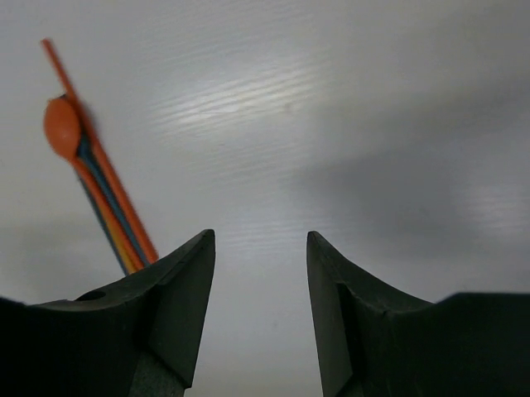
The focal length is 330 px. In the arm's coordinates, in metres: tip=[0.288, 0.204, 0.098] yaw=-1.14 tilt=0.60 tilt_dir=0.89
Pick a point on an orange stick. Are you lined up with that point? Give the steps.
Orange stick: at (147, 248)
Spot straight below the gripper: (300, 185)
Offset right in the picture ≈ -0.128 m
Offset up in the picture ≈ -0.066 m
Picture right, in the arm's axes = (cos(yaw), sin(yaw)) = (cos(-1.14), sin(-1.14)) = (0.418, -0.909)
Picture up, in the arm's axes = (-sin(yaw), cos(yaw)) = (0.909, 0.418)
Move = offset right × picture right + offset up × picture up = -0.128 × (0.418, -0.909) + (-0.066) × (0.909, 0.418) = (-0.113, 0.089) m
Target = tip + move = (0.288, 0.204) + (-0.113, 0.089) = (0.175, 0.293) m
Length of the move = √((-0.113)² + 0.089²) = 0.144 m
Lined up (within 0.02 m)? 0.144 ≥ 0.02, so no
